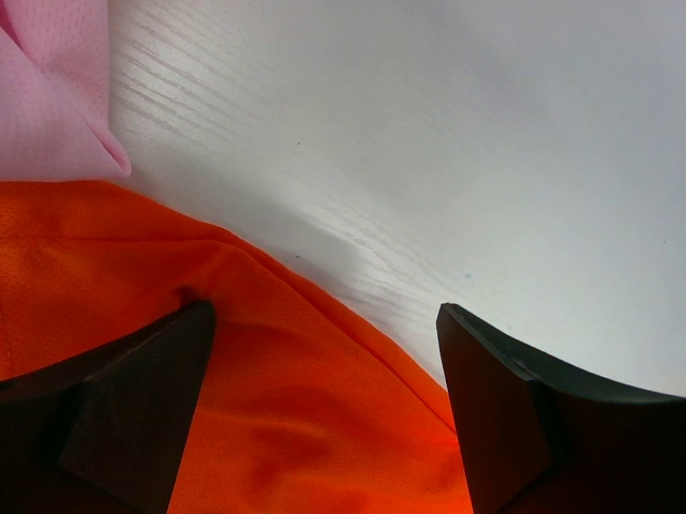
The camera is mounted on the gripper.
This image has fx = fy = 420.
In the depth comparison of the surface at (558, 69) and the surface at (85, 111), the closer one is the surface at (85, 111).
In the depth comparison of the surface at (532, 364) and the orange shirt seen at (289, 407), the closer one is the surface at (532, 364).
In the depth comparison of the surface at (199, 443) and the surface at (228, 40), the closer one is the surface at (228, 40).
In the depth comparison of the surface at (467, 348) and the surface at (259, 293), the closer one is the surface at (467, 348).
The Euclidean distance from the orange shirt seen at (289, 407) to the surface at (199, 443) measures 3.7 centimeters.
